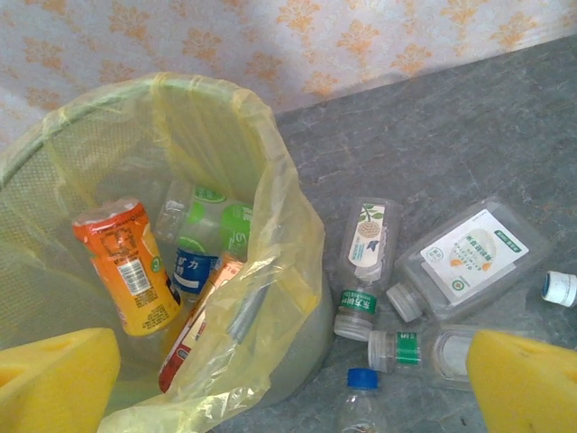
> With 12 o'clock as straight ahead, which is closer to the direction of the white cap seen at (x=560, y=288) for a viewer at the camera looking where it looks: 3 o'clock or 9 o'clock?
3 o'clock
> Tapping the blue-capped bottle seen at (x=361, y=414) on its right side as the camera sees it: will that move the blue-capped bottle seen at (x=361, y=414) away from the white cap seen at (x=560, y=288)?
yes
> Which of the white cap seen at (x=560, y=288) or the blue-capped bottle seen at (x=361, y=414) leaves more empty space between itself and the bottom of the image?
the white cap
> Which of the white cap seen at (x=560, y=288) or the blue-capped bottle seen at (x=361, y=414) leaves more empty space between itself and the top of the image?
the blue-capped bottle
